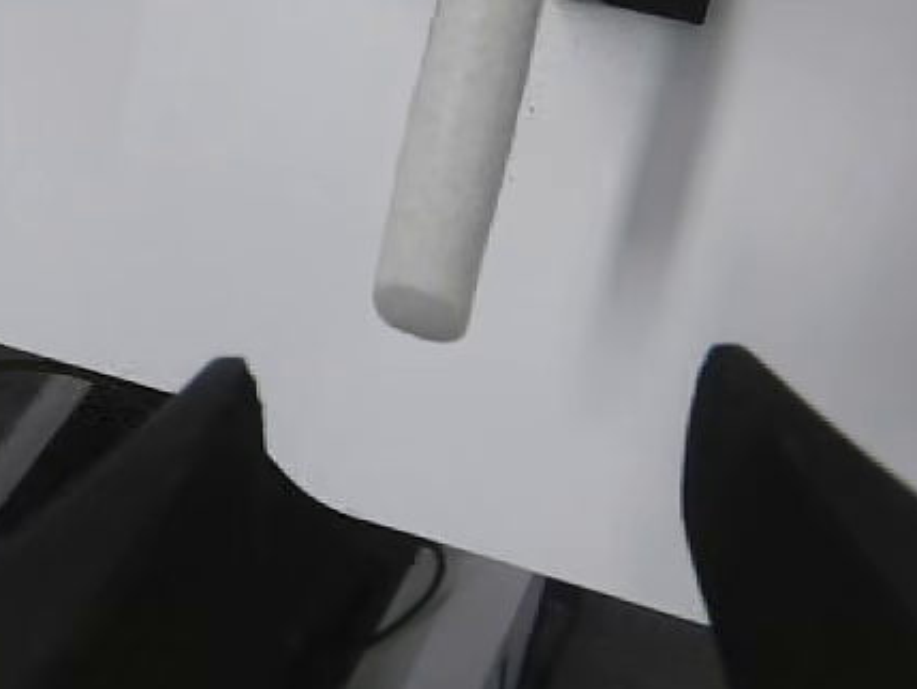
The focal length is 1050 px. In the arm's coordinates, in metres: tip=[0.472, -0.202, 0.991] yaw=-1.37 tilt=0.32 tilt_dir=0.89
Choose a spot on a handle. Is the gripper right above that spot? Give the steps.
Handle: at (473, 43)
Where the gripper would land: (602, 176)
Error right in the picture ≈ -0.013 m
Error up in the picture ≈ 0.043 m
Picture right, in the arm's axes = (cos(yaw), sin(yaw)) = (cos(-1.37), sin(-1.37)) = (0.199, -0.980)
Picture up, in the arm's axes = (-sin(yaw), cos(yaw)) = (0.980, 0.199)
Move = error right × picture right + error up × picture up = -0.013 × (0.199, -0.980) + 0.043 × (0.980, 0.199) = (0.040, 0.021) m
Goal = tip + move = (0.472, -0.202) + (0.040, 0.021) = (0.512, -0.181) m
Length of the move = √(0.040² + 0.021²) = 0.045 m
Lined up (within 0.02 m)? 0.045 ≥ 0.02, so no
